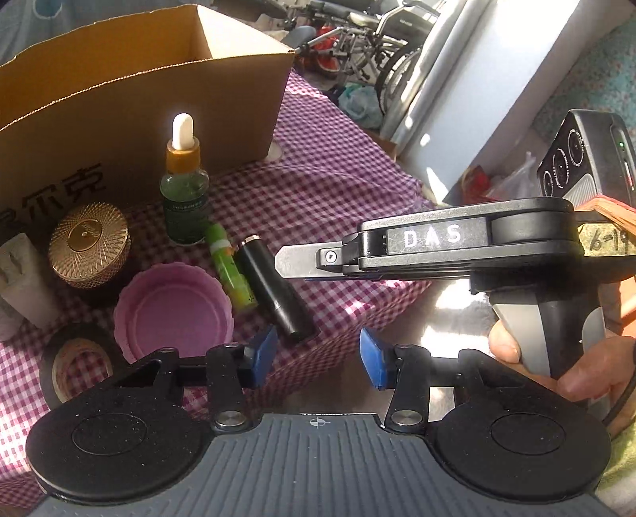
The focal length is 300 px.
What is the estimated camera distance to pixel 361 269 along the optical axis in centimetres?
11.2

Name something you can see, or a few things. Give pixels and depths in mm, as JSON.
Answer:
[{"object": "pink lid", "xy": [174, 310], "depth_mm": 162}, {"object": "green tube", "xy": [233, 271], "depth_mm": 179}, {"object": "tape roll", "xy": [75, 365], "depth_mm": 122}, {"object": "black tube", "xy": [274, 290], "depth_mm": 178}, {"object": "cardboard box", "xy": [139, 99], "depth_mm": 131}, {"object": "gold-lidded jar", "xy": [92, 247], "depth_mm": 128}]

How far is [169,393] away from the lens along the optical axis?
0.068 meters

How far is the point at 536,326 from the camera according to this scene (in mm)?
107

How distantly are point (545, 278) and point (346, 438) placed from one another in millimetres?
107

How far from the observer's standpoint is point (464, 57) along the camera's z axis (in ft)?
2.476

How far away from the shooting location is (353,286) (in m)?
0.214

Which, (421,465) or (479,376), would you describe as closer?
(421,465)

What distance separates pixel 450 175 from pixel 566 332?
1073mm

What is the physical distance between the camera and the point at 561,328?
0.096 m

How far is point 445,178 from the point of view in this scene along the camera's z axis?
41.25 inches

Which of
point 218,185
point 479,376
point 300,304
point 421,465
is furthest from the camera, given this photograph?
point 218,185

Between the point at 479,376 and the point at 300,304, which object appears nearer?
the point at 479,376

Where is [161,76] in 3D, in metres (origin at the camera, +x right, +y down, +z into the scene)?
(-0.090, -0.107, 0.129)

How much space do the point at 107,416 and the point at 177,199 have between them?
0.131 metres

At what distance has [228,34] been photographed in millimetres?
218

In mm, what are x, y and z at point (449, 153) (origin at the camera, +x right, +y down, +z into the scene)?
(489, -404, 987)

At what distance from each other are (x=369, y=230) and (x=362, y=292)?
0.111 m
